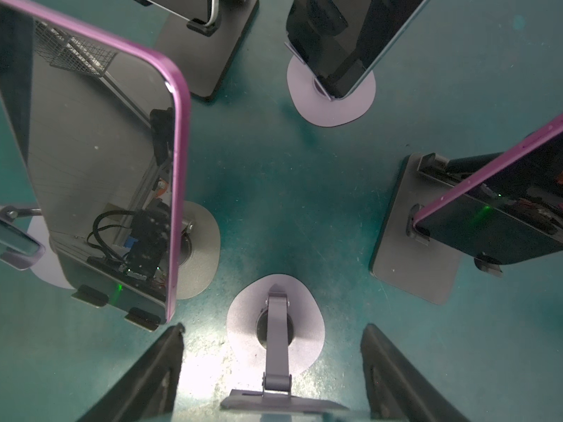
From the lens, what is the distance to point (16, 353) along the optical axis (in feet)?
0.661

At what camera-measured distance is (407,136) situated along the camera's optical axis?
0.230 m

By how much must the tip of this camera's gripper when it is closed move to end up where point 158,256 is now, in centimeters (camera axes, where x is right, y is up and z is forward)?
(-5.4, 2.7, 1.6)

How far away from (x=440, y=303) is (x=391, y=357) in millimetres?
175

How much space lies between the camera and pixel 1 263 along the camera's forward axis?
0.205 m

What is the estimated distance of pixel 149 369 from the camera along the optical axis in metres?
0.069

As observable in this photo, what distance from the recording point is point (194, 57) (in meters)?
0.218

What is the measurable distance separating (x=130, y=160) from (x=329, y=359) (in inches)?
8.41

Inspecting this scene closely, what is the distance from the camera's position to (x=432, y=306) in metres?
0.221

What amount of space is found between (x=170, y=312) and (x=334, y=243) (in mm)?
143

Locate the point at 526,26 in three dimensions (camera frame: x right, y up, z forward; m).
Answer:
(0.247, 0.176, 0.243)

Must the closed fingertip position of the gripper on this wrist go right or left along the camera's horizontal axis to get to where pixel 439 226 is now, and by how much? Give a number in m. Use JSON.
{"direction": "right", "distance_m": 0.110}

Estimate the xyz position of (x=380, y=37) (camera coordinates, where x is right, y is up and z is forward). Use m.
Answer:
(0.057, 0.093, 0.136)

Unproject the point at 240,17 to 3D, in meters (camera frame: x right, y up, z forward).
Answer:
(-0.040, 0.176, 0.223)

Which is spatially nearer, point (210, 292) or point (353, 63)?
point (353, 63)

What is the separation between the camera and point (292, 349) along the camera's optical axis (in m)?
0.212

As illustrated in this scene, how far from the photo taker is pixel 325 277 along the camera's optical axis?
218mm

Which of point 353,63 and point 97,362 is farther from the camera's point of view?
point 97,362

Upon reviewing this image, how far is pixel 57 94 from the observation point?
0.250 ft

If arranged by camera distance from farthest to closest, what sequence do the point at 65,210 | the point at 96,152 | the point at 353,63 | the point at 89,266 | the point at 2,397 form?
the point at 2,397 → the point at 353,63 → the point at 89,266 → the point at 65,210 → the point at 96,152

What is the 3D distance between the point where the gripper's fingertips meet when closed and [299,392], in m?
0.152

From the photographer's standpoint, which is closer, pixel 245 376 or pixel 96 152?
pixel 96 152

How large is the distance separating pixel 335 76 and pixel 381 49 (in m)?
0.035

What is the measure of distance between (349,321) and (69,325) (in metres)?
0.248

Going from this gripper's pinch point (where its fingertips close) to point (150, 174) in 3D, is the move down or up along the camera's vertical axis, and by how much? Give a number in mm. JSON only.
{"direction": "up", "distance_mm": 60}

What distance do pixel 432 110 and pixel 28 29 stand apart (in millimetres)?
280

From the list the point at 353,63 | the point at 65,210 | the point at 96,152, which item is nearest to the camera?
the point at 96,152
